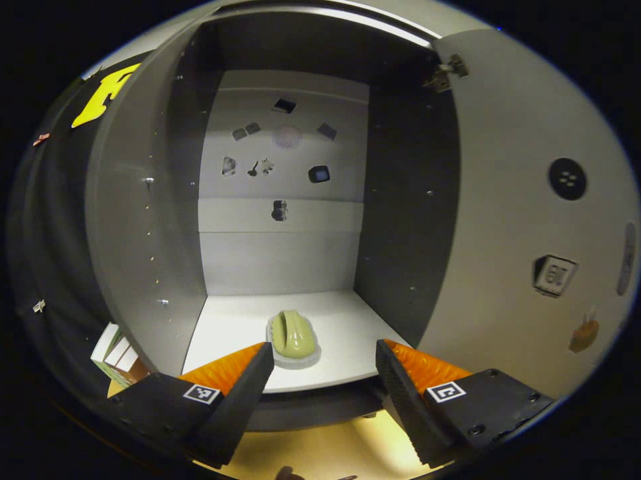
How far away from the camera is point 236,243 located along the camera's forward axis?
42.1cm

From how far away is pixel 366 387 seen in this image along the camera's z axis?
368 millimetres

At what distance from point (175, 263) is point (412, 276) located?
35.9 centimetres

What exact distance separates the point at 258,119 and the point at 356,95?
0.819 ft

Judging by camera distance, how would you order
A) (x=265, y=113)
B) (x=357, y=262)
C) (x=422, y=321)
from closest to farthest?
(x=422, y=321)
(x=265, y=113)
(x=357, y=262)

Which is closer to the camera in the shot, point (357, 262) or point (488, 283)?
point (488, 283)

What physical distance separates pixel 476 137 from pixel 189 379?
343mm

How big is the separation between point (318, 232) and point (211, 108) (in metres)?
0.402

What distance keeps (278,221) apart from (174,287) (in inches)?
10.09

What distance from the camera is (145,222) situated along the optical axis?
6.87 inches

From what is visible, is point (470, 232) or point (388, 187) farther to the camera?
point (388, 187)

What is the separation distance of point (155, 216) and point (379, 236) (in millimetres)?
382

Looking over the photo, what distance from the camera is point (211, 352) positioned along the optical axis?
251mm

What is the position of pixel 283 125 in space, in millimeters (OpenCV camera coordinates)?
(-79, -277, 390)

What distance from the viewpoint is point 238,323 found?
13.60 inches

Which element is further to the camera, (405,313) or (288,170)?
(288,170)

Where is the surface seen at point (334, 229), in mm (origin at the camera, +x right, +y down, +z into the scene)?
(31, -27, 480)

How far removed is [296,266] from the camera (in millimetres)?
476

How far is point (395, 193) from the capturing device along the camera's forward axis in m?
0.355

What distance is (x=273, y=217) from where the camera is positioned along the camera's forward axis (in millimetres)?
434

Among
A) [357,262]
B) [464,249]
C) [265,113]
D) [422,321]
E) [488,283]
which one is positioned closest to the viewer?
[488,283]

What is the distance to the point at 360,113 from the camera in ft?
1.394

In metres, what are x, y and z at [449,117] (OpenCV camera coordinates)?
(0.169, -0.185, 0.198)
